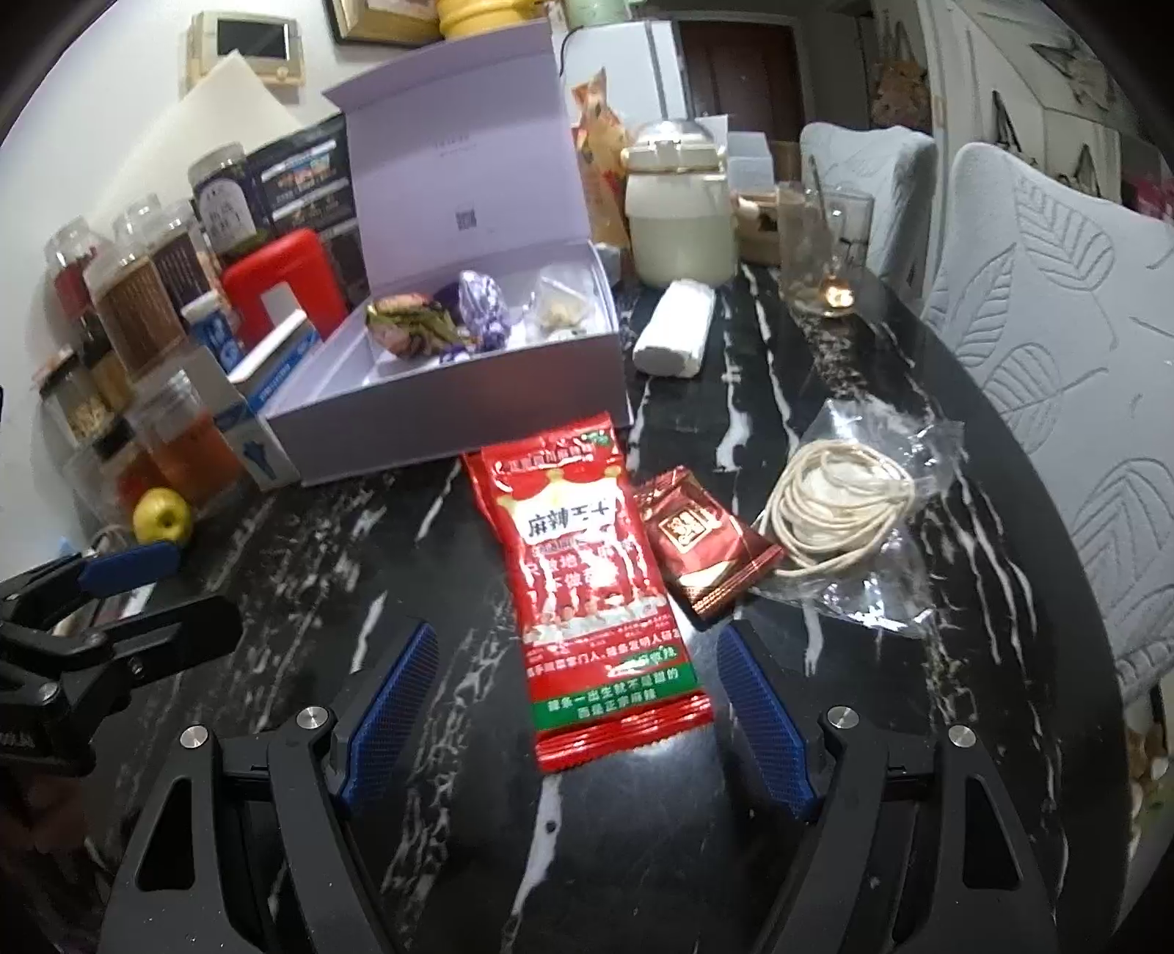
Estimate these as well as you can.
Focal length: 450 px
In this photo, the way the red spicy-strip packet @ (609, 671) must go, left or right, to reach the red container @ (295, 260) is left.
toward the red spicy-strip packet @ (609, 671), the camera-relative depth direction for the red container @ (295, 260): closer
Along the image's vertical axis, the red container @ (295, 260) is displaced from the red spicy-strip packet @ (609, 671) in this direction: up.
